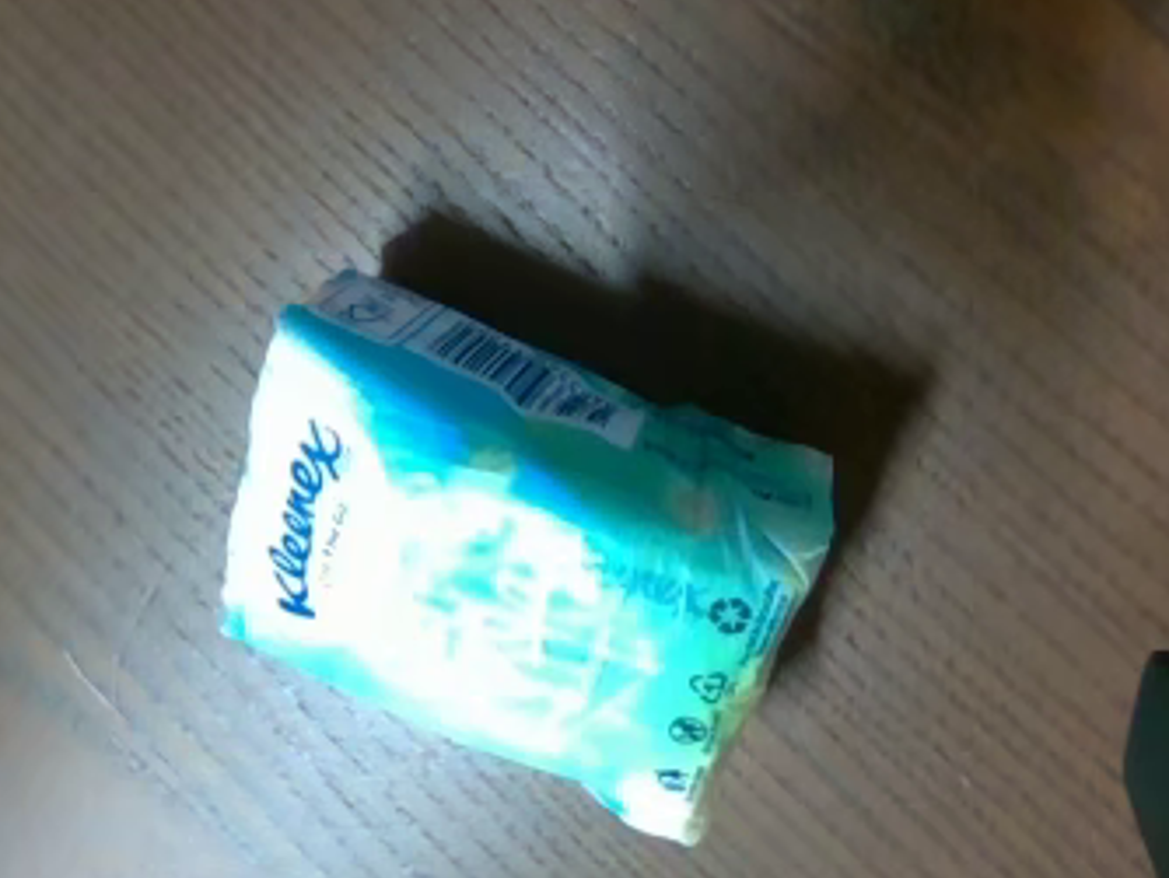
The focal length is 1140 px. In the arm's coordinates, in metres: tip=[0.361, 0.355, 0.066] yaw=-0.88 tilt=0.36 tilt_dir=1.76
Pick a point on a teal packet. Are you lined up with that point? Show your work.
Teal packet: pixel (530, 547)
Spot straight below the gripper: (625, 587)
Gap right in the image ~ -0.011 m
Gap up in the image ~ 0.004 m
Image right, in the arm's axes = (cos(yaw), sin(yaw)) = (cos(-0.88), sin(-0.88)) = (0.637, -0.771)
Image up, in the arm's axes = (-sin(yaw), cos(yaw)) = (0.771, 0.637)
Move = gap right * image right + gap up * image up = -0.011 * (0.637, -0.771) + 0.004 * (0.771, 0.637) = (-0.004, 0.011) m
Target = tip + move = (0.361, 0.355) + (-0.004, 0.011) = (0.357, 0.366) m
Length of the move = sqrt((-0.004)**2 + 0.011**2) = 0.012 m
Lined up (within 0.02 m)? 0.012 < 0.02, so yes
